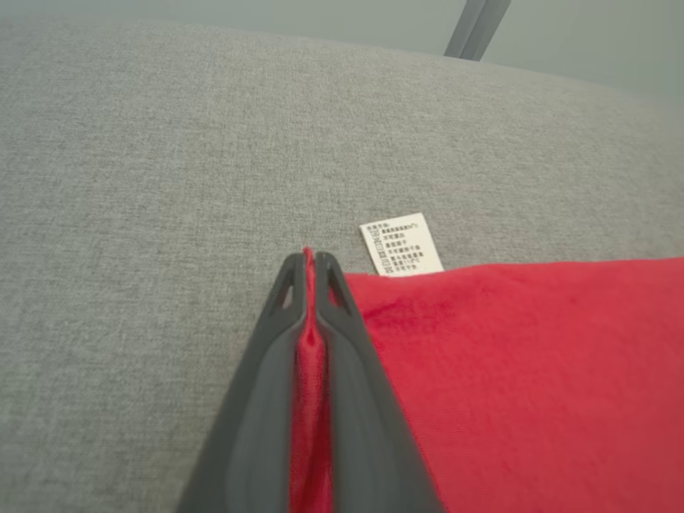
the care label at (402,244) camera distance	141 mm.
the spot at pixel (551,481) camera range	103 mm.
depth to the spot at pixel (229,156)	150 mm.
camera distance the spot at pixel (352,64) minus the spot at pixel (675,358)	96 mm.
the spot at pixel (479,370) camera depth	117 mm.
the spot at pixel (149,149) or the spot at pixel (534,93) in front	The spot at pixel (149,149).
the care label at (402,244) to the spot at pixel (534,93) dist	197 mm.
